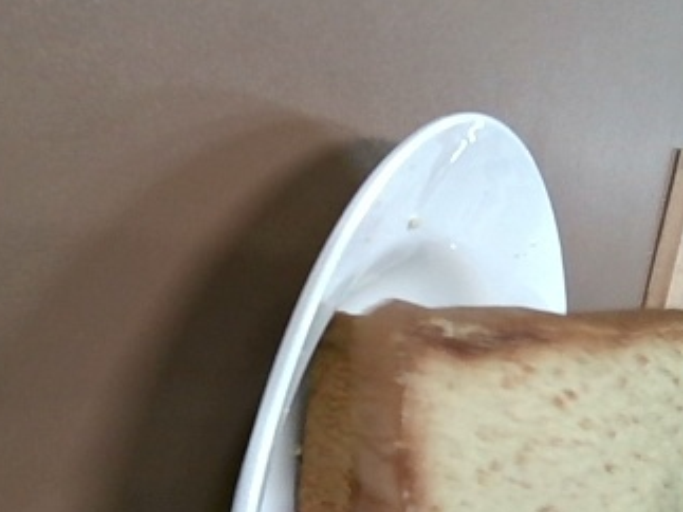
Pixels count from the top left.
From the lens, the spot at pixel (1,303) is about 11.8cm away.
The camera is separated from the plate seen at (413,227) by 20.1cm.
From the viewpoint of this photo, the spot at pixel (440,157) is 18.5cm away.
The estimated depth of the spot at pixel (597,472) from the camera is 18.3cm.
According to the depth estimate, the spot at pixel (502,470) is 16.1cm from the camera.
